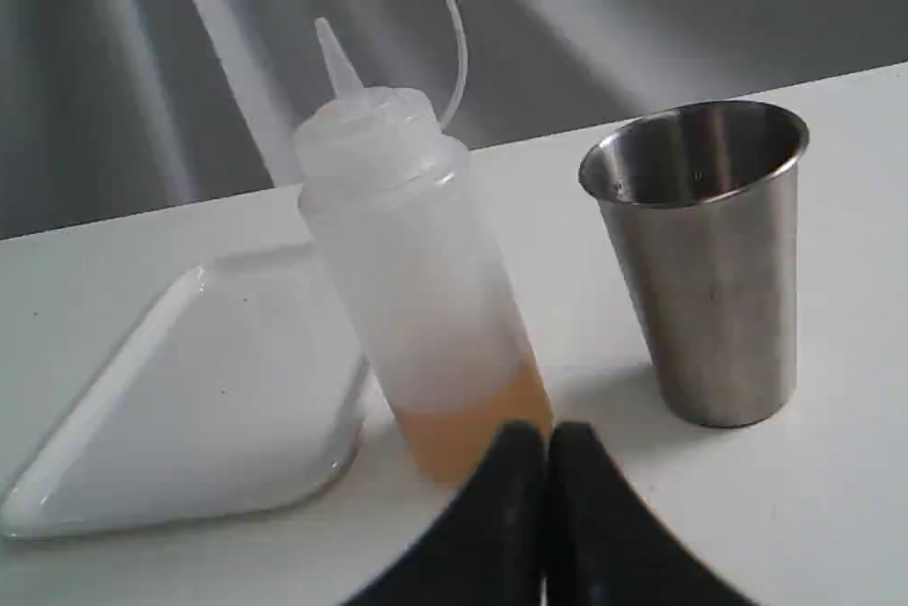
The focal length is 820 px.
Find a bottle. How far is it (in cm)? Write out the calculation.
Position in the image: (418, 265)
Edge pixels: (331, 277), (481, 210)
Apparent size = √((481 - 331)² + (277 - 210)²) = 164 px
Actual size ≈ 6.6 cm
Distance = focal length × actual size / apparent size = 820 × 6.6 / 164 = 33.0 cm
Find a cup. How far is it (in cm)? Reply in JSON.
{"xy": [710, 265], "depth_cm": 30.7}
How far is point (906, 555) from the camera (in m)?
0.302
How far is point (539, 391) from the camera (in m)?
0.391
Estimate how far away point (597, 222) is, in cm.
56.6
